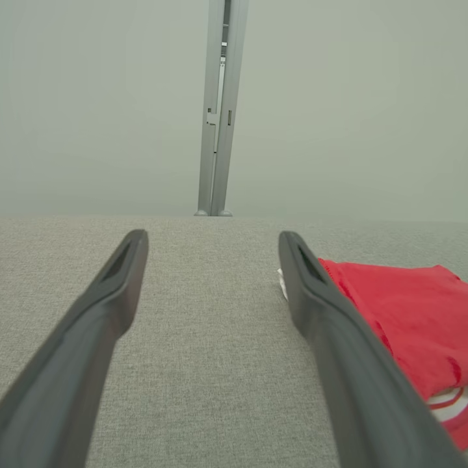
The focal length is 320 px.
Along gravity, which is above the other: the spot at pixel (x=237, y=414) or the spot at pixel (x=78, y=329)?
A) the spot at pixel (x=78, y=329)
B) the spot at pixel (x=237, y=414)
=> A)
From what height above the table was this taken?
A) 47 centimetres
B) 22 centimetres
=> B)
